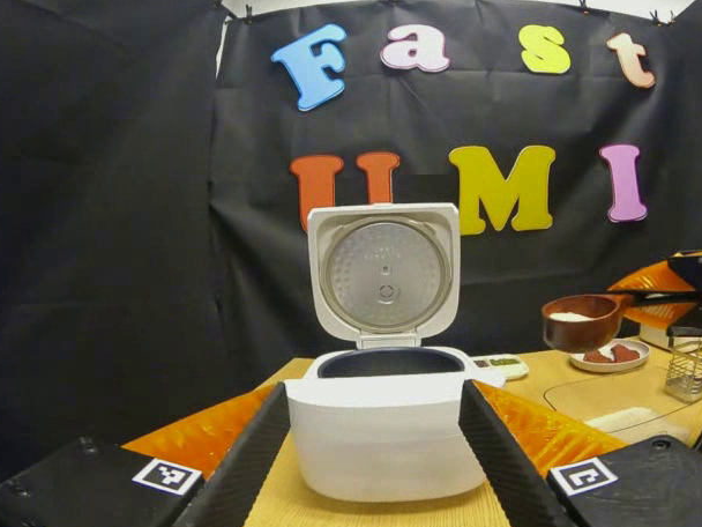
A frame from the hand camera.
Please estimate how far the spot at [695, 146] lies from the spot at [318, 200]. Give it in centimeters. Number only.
126.6
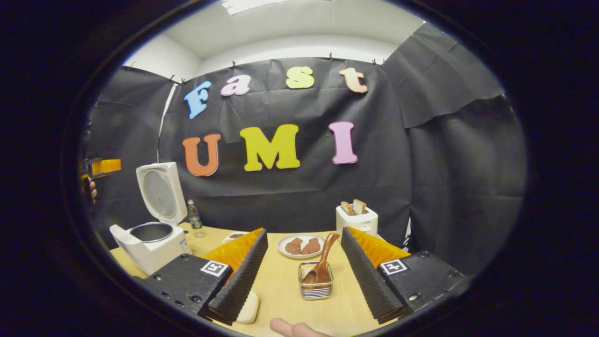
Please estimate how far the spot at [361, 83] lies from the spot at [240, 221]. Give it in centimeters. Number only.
141.5
